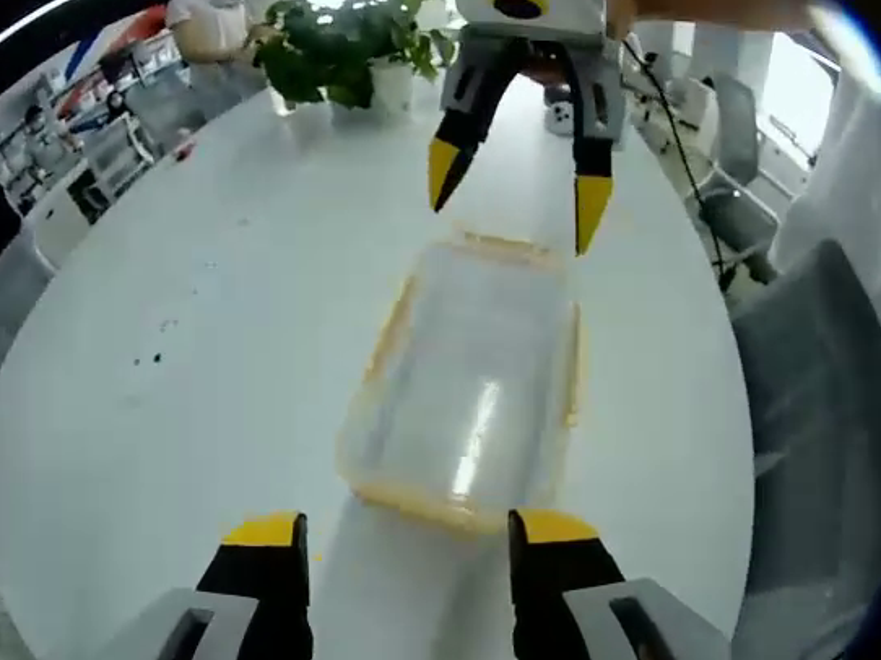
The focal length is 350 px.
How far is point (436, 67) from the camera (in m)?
0.522
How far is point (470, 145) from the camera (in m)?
0.182
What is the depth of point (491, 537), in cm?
19.2
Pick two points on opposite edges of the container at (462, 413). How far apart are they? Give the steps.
True span ≈ 16.1 cm
Opposite edges: (375, 348), (575, 412)
Span in pixels = √((575 − 375)² + (412 − 348)²) = 210 px
